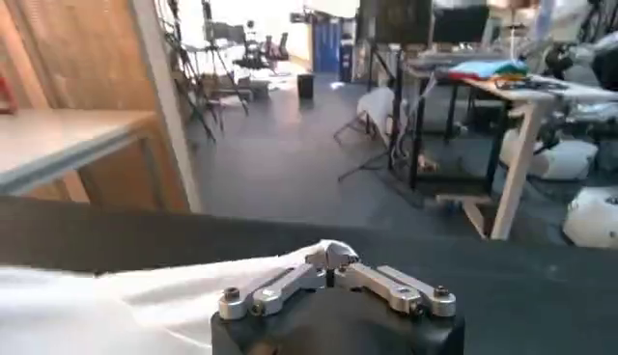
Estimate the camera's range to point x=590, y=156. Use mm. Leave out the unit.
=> 2230
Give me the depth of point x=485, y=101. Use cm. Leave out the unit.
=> 341.1
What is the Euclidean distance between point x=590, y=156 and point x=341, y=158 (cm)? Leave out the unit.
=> 182.3
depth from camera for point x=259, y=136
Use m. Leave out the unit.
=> 3.423
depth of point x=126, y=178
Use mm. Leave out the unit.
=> 1159
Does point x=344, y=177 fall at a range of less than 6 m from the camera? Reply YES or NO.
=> YES.
